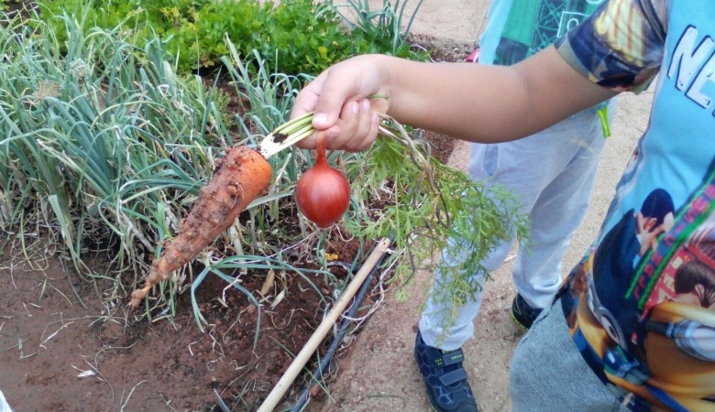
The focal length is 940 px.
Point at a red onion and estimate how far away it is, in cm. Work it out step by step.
Position in the image: (323, 190)
Edge pixels: (320, 133), (324, 227)
Size in pixels = √((324 − 320)² + (227 − 133)²) = 94 px
True size ≈ 6.7 cm
Distance = focal length × true size ÷ size in pixels = 940 × 6.7 ÷ 94 = 67.0 cm
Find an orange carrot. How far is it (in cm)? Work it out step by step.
Position in the image: (211, 212)
Edge pixels: (132, 306), (260, 156)
Size in pixels = √((260 − 132)² + (306 − 156)²) = 197 px
True size ≈ 15.1 cm
Distance = focal length × true size ÷ size in pixels = 940 × 15.1 ÷ 197 = 72.1 cm
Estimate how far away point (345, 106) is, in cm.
62.9
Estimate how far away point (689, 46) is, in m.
0.569
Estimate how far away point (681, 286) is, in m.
0.564
